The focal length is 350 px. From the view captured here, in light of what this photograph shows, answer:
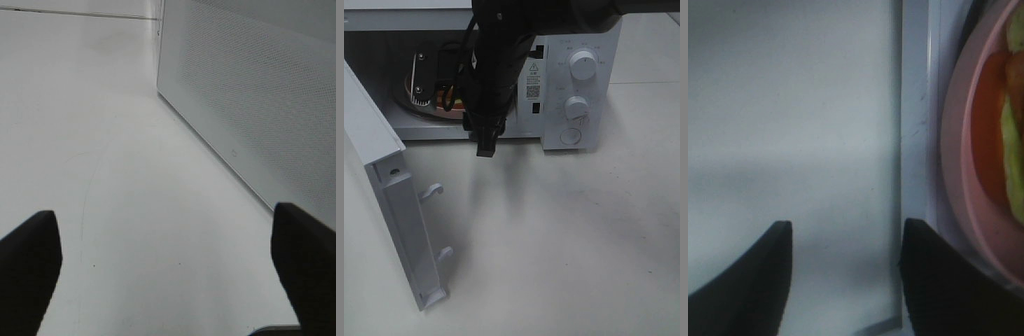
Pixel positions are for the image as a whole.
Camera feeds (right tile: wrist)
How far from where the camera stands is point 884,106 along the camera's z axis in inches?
9.71

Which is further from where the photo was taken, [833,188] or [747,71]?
[833,188]

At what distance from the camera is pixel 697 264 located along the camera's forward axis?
0.211 m

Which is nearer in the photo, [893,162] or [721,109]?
[721,109]

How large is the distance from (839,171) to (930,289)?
0.501ft

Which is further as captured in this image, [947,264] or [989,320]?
[947,264]

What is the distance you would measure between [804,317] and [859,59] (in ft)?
0.590

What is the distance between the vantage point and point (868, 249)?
25.9cm

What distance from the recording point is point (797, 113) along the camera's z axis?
0.730 ft

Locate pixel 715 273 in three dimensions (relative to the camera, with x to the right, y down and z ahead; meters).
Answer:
(-0.086, 0.064, 0.216)

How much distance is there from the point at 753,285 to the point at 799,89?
0.163m

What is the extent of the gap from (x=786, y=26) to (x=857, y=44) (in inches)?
1.91

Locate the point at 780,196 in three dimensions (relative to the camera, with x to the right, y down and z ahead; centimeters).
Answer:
(-4.9, 1.9, 22.7)

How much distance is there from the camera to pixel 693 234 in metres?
0.208

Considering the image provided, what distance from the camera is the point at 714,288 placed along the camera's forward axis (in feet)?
0.251

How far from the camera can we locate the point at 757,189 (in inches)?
8.65

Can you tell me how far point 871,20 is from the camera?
0.233m

